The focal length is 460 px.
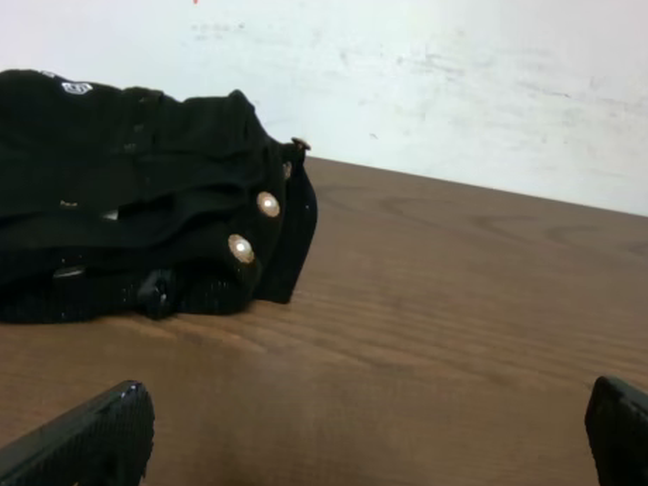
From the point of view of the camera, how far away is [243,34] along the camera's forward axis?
0.55 meters

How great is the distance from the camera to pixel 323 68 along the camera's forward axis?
55.6 cm

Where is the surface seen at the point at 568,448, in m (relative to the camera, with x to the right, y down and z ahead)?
(0.159, 0.134, 0.285)

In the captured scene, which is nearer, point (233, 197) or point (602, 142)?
point (233, 197)

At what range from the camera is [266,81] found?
571 millimetres

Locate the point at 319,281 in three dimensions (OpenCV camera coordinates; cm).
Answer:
(-0.3, 3.3, 39.8)

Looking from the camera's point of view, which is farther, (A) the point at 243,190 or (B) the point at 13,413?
(A) the point at 243,190

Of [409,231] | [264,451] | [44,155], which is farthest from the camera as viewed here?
[409,231]

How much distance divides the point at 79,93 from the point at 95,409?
411 millimetres

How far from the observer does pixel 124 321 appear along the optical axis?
32.9 cm

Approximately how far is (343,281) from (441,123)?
289mm

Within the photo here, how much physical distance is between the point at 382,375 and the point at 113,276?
193 mm

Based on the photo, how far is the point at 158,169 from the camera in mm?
369

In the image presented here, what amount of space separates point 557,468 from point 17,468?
300mm

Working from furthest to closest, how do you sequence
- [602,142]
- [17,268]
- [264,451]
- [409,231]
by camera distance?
[602,142] > [409,231] > [17,268] > [264,451]

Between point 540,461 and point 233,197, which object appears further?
point 233,197

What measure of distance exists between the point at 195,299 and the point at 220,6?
369 mm

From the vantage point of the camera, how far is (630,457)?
0.252 ft

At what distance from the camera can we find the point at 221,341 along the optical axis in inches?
12.81

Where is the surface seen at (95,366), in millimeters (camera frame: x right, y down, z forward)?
(-141, 77, 295)

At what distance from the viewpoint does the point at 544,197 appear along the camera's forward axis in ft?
2.02

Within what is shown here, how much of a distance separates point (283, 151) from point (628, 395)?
428mm

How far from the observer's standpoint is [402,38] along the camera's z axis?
0.53m
